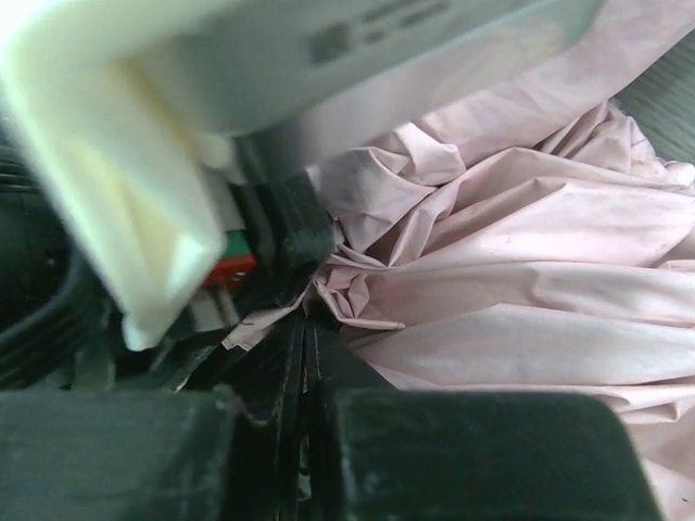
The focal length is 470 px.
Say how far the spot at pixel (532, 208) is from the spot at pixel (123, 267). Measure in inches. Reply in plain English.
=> That's roughly 4.4 inches.
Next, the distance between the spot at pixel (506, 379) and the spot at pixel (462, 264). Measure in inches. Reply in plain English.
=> ~1.4 inches
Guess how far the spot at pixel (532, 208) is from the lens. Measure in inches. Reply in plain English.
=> Roughly 5.3 inches from the viewpoint.
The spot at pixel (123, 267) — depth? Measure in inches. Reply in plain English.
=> I'd say 2.4 inches.
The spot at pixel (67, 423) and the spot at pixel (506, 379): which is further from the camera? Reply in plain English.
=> Farther: the spot at pixel (506, 379)
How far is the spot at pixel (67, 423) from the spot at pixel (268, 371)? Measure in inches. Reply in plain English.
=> Straight line: 2.3 inches.
